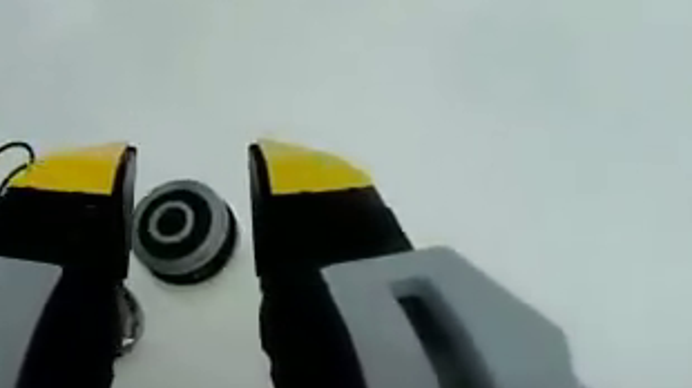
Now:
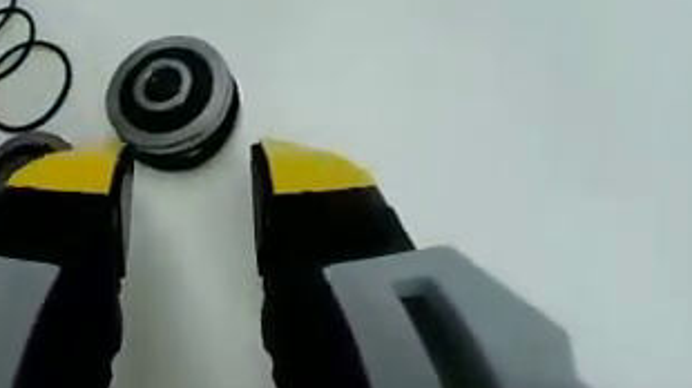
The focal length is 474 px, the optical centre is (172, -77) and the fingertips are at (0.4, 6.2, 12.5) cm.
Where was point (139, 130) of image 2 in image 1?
[153, 256]
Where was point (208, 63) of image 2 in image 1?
[207, 202]
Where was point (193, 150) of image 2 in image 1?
[198, 271]
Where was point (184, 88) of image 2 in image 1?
[188, 223]
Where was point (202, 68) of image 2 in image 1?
[202, 206]
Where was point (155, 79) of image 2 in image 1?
[164, 218]
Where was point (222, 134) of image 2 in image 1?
[223, 256]
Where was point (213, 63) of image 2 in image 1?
[211, 202]
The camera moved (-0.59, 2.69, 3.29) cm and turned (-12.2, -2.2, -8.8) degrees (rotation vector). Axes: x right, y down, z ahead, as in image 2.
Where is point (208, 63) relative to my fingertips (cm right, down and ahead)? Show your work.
Match in image 1: (207, 202)
Lens distortion: too large to triangulate
Depth by eye ≈ 14.3 cm
Right of the camera ≈ 1.1 cm
Down from the camera ≈ 4.4 cm
From the fingertips = (right, down, depth) - fingertips = (1.1, 4.4, 14.3) - (0.4, 6.2, 12.5) = (0.7, -1.8, 1.8) cm
Between the fingers? no
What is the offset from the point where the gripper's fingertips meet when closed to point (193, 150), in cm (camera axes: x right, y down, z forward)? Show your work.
Match in image 1: (198, 271)
Lens distortion: too large to triangulate
Depth by eye ≈ 13.1 cm
Right of the camera ≈ 0.6 cm
Down from the camera ≈ 6.8 cm
From the fingertips = (right, down, depth) - fingertips = (0.6, 6.8, 13.1) - (0.4, 6.2, 12.5) = (0.2, 0.6, 0.6) cm
Between the fingers? maybe
